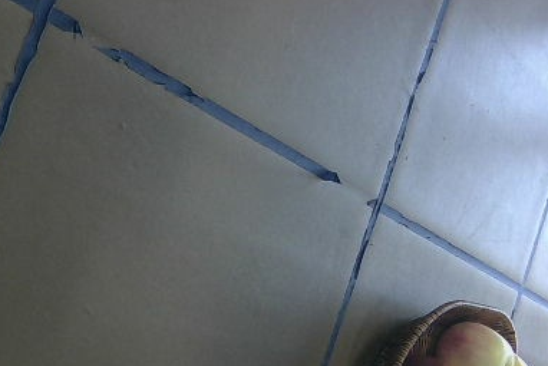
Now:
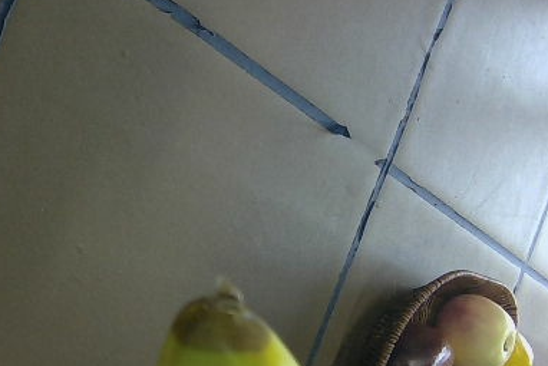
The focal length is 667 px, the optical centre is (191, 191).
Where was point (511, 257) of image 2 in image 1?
[507, 281]
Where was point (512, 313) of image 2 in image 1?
[510, 337]
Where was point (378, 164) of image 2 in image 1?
[369, 204]
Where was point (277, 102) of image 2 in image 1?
[269, 156]
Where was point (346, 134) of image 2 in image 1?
[336, 179]
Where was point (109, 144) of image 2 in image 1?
[111, 210]
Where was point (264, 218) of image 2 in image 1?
[262, 266]
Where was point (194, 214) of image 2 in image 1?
[194, 268]
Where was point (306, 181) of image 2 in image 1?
[300, 227]
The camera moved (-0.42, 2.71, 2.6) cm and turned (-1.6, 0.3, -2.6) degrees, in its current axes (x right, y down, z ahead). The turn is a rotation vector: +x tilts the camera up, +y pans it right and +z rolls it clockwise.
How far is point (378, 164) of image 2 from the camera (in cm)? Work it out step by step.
In image 1: (369, 204)
Lens distortion: small
Corrected for the turn = (369, 204) rotated by (1.6, -0.3, 2.6) degrees = (365, 193)
Parallax in y = 193 - 164 = 29 px
Pixels from centre = 193 - 191 = 2 px
Depth = (focal length * move down - pixels from centre * move ahead) / parallax = (667 * 2.71 - 2 * 2.6) / 29 = (1807.57 - 5.2) / 29 = 1802.37 / 29 = 62.2 cm
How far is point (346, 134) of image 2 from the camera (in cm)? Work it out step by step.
In image 1: (336, 179)
Lens distortion: small
Corrected for the turn = (336, 179) rotated by (1.6, -0.3, 2.6) degrees = (333, 167)
Parallax in y = 167 - 134 = 33 px
Pixels from centre = 167 - 191 = -24 px
Depth = (focal length * move down - pixels from centre * move ahead) / parallax = (667 * 2.71 - (-24) * 2.6) / 33 = (1807.57 - (-62.4)) / 33 = 1869.97 / 33 = 56.7 cm
